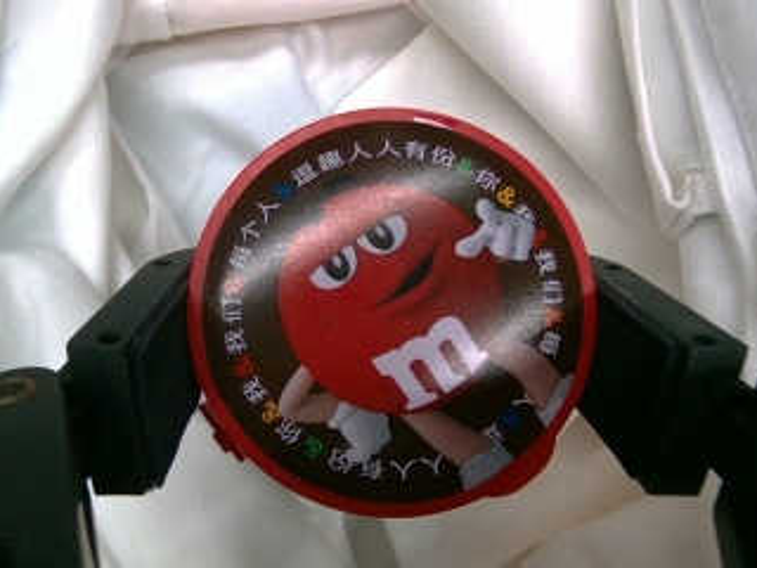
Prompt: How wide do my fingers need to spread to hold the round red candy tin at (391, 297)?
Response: 66mm.

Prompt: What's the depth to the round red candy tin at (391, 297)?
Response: 84mm.

